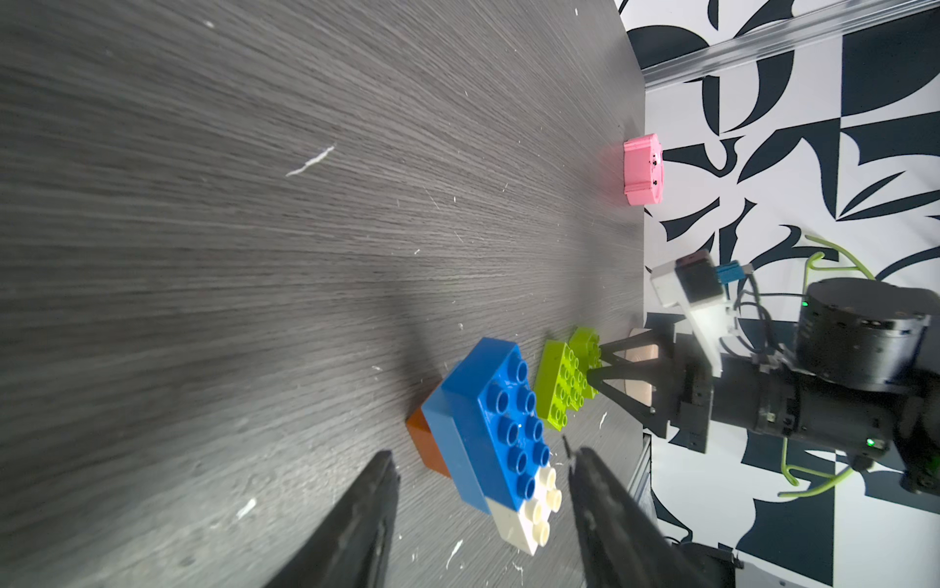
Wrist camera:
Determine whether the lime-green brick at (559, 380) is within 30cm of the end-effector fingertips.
yes
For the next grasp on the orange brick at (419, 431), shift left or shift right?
left
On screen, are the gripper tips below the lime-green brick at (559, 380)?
yes
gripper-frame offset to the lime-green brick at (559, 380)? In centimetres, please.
right 6.8cm, down 10.5cm and forward 14.9cm
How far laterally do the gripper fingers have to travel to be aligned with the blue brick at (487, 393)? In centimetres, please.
right 0.4cm
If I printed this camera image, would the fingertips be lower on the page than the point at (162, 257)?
yes
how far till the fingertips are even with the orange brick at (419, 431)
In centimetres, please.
5.1cm
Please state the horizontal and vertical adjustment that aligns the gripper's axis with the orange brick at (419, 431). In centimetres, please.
left 2.9cm and down 4.6cm
